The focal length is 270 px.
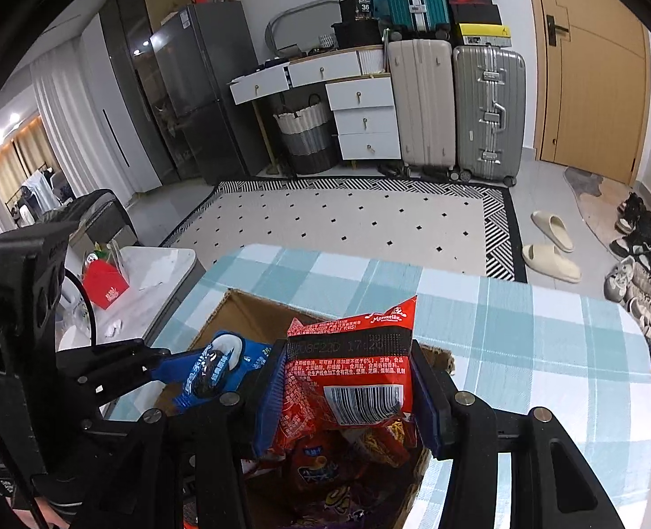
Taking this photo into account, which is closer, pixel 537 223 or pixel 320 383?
pixel 320 383

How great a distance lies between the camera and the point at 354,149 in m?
1.560

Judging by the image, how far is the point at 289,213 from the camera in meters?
1.503

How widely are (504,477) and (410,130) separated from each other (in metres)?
1.505

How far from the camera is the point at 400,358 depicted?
9.3 cm

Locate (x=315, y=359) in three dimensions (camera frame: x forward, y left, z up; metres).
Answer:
(0.103, 0.004, -0.037)

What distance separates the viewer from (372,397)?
0.089m

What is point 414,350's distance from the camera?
0.100 metres

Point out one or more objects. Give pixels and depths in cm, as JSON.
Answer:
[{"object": "white side table", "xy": [155, 270], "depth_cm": 70.5}, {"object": "box", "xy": [226, 310], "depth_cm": 23.9}, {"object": "red snack packet", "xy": [355, 372], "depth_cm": 9.4}]

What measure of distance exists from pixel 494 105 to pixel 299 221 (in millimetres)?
1162

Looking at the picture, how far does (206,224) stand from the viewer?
171.5 centimetres

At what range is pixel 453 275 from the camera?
32.6cm

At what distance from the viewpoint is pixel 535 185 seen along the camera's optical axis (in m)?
1.200

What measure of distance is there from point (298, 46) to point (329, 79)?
0.603 meters

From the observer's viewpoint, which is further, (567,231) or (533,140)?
(533,140)

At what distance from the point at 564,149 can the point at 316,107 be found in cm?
174.7

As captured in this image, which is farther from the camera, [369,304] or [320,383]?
[369,304]

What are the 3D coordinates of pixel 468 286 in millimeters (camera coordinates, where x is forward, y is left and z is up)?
(306, -176, -26)
